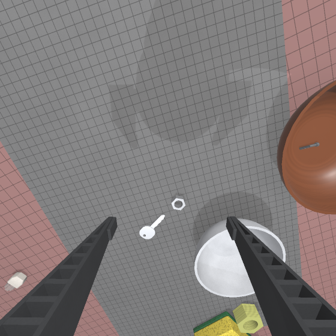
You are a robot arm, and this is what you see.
Say the move that gets the fingers lined up with the bolt. Round it. Right: 16 cm, then up: 4 cm
Determine whether the bowl at (227,260) is within 40 cm of the end-effector fingertips. True or false? True
Based on this wrist cam shot, is the plug left of where the TCP is now? True or false? True
In the tool frame, what's the up/down move from the current aim to the plug? Round it. Down: 16 cm
